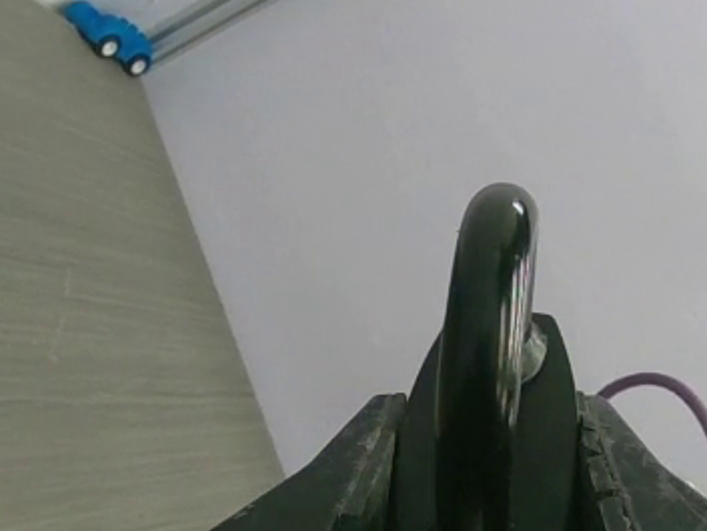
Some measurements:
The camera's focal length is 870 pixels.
Q1. Checking: how far is point (603,423) from my camera right now, in centimetres? A rough figure will do.
A1. 13cm

Q2. From where this photo was taken, how far away is point (649,35), in centimetres? A rough figure will do.
A2. 85cm

Q3. So how far away from us is point (235,285) in this picture, in centimetres? A rough figure will do.
A3. 97cm

Q4. Quick one: depth of point (321,357), in centimetres? A rough figure will do.
A4. 92cm

Q5. Where along the depth axis is point (275,179), counting from the camera, in centimetres? A rough figure will do.
A5. 97cm

Q6. How far away from the viewer does point (423,79) sit, in centimetres? A rough figure will do.
A6. 93cm

